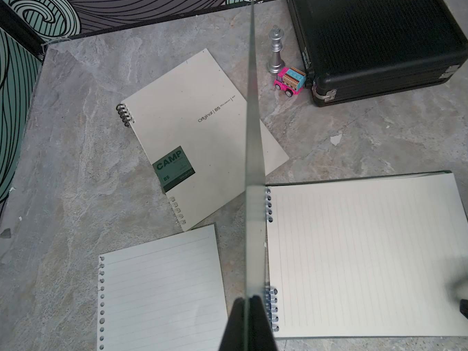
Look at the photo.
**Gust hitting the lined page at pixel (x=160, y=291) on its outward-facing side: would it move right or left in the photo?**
right

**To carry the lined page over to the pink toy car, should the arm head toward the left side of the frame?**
no

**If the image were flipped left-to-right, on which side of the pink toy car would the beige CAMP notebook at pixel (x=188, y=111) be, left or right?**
right

